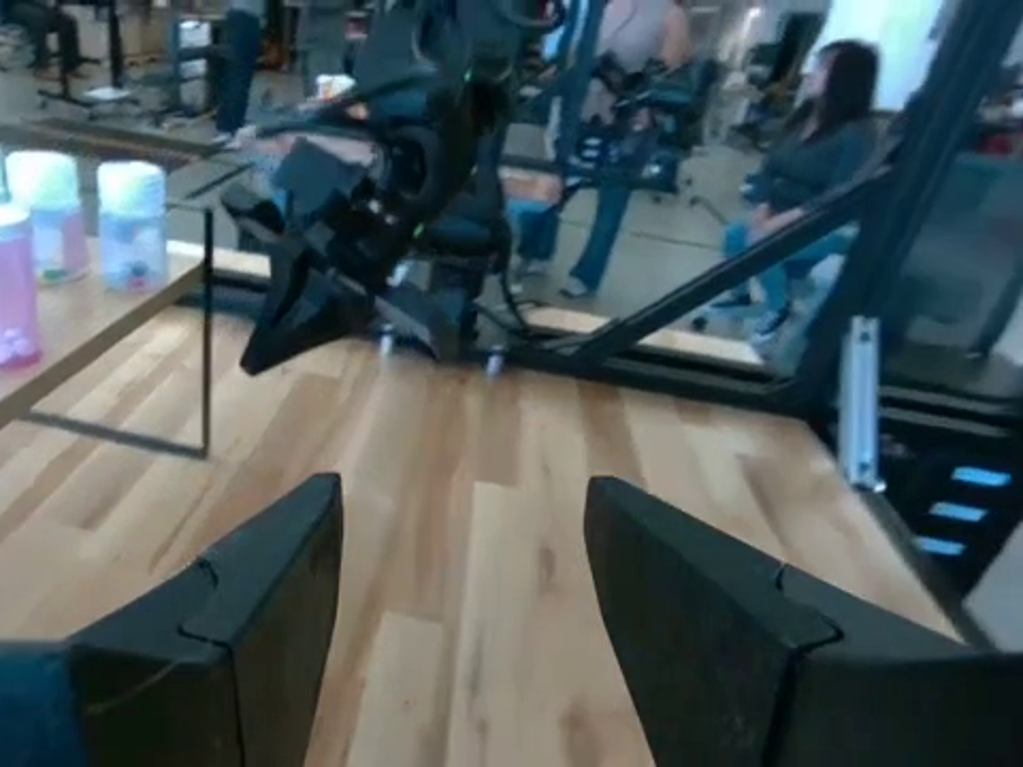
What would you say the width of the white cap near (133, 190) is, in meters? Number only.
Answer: 0.033
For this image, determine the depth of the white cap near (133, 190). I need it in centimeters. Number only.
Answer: 36.1
